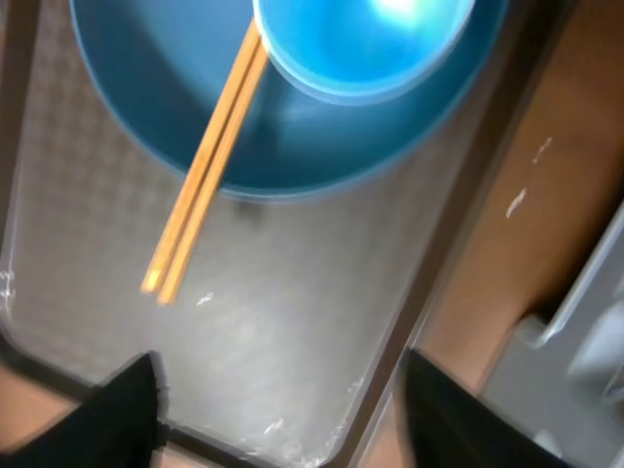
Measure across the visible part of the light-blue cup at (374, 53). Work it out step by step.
True size: about 6.2 cm
Endpoints: (269, 53), (447, 53)
Apparent size = 447 - 269 = 178 px
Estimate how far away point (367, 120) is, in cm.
22.0
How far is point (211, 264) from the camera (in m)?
0.274
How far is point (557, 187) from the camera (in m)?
0.221
